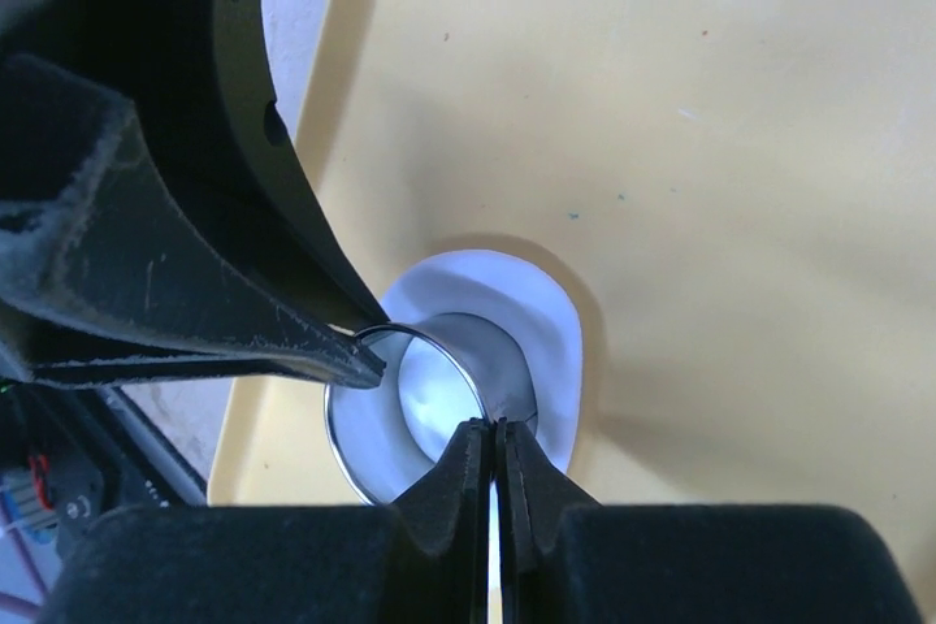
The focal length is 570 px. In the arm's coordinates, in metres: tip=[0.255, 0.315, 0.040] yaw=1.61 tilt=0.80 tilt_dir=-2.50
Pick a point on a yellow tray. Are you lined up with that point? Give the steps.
Yellow tray: pixel (755, 163)
Spot straight below the gripper: (529, 400)
Error right in the picture ≈ 0.056 m
Error up in the picture ≈ 0.065 m
Picture right, in the arm's axes = (cos(yaw), sin(yaw)) = (cos(1.61), sin(1.61)) = (-0.039, 0.999)
Picture up, in the arm's axes = (-sin(yaw), cos(yaw)) = (-0.999, -0.039)
Move = error right × picture right + error up × picture up = 0.056 × (-0.039, 0.999) + 0.065 × (-0.999, -0.039) = (-0.067, 0.053) m
Goal = tip + move = (0.255, 0.315) + (-0.067, 0.053) = (0.188, 0.368) m
Distance to move = √((-0.067)² + 0.053²) = 0.085 m
Lined up (within 0.02 m)? 0.085 ≥ 0.02, so no
